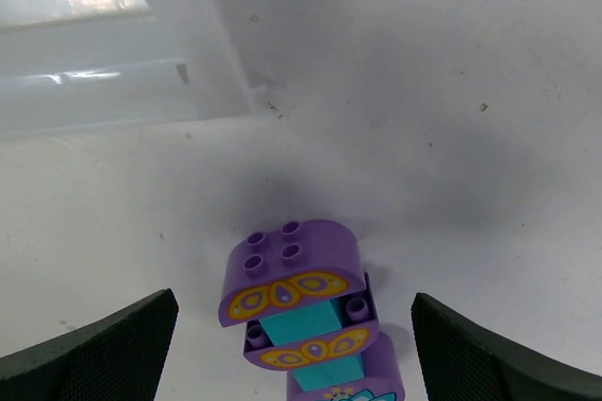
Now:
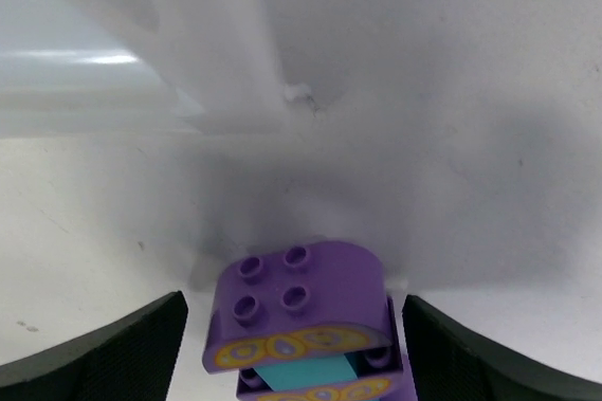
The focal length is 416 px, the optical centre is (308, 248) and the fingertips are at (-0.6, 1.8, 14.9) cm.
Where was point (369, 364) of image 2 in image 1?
[351, 318]
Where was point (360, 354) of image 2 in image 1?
[342, 304]
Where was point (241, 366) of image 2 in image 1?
[249, 317]
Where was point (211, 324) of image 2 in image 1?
[224, 284]
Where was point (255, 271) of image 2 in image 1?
[260, 240]
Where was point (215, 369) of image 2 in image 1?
[228, 323]
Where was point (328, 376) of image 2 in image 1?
[318, 326]
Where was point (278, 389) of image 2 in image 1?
[278, 344]
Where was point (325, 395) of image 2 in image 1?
[316, 349]
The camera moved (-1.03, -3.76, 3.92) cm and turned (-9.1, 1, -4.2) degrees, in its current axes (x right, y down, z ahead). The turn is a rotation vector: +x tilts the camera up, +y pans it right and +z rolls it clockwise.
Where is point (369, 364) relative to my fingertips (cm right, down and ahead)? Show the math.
Match in image 1: (351, 318)
Lens distortion: small
Without the rotation = (351, 318) rotated by (9.1, -1, 4.2) degrees = (340, 254)
Parallax in y = 254 - 364 = -110 px
Pixels from centre = 254 - 248 = 6 px
Depth = (focal length * move down - pixels from centre * move ahead) / parallax = (416 * (-3.76) - 6 * 3.92) / (-110) = (-1564.16 - 23.52) / (-110) = -1587.68 / (-110) = 14.4 cm
Right of the camera = (x - centre x) * depth / focal length = (369 - 308) * 14.4 / 416 = 2.1 cm
Down from the camera = (y - centre y) * depth / focal length = (364 - 248) * 14.4 / 416 = 4.0 cm
Offset = (right, down, depth) - fingertips = (2.1, 4.0, 14.4) - (-0.6, 1.8, 14.9) = (2.7, 2.2, -0.5) cm
Between the fingers? maybe
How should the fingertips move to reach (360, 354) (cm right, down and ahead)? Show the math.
Match in image 1: (342, 304)
Lens distortion: small
Without the rotation = (342, 304) rotated by (9.1, -1, 4.2) degrees = (333, 240)
Parallax in y = 240 - 354 = -114 px
Pixels from centre = 240 - 248 = -8 px
Depth = (focal length * move down - pixels from centre * move ahead) / parallax = (416 * (-3.76) - (-8) * 3.92) / (-114) = (-1564.16 - (-31.36)) / (-114) = -1532.8 / (-114) = 13.4 cm
Right of the camera = (x - centre x) * depth / focal length = (360 - 308) * 13.4 / 416 = 1.7 cm
Down from the camera = (y - centre y) * depth / focal length = (354 - 248) * 13.4 / 416 = 3.4 cm
Offset = (right, down, depth) - fingertips = (1.7, 3.4, 13.4) - (-0.6, 1.8, 14.9) = (2.3, 1.6, -1.5) cm
Between the fingers? maybe
